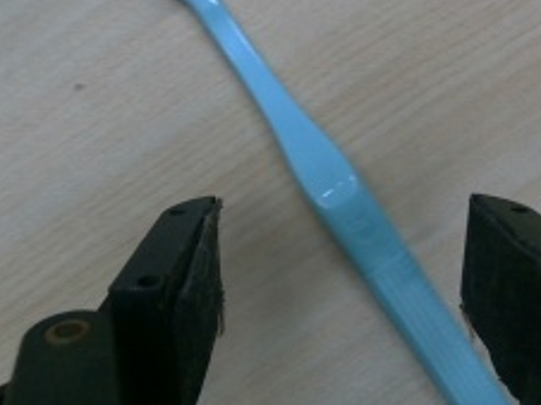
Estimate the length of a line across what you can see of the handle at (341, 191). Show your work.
True span ≈ 1.2 cm
Endpoints: (316, 209), (358, 180)
Apparent span = sqrt((358 - 316)^2 + (209 - 180)^2) = 51 px
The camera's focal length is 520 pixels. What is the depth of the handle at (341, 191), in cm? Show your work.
Depth = focal length * true span / apparent span = 520 * 1.2 / 51 = 12.2 cm
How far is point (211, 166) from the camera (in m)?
0.12
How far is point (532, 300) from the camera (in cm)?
7.6
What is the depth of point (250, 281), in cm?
12.6
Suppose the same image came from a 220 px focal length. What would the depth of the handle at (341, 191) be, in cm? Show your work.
Depth = focal length * true span / apparent span = 220 * 1.2 / 51 = 5.2 cm
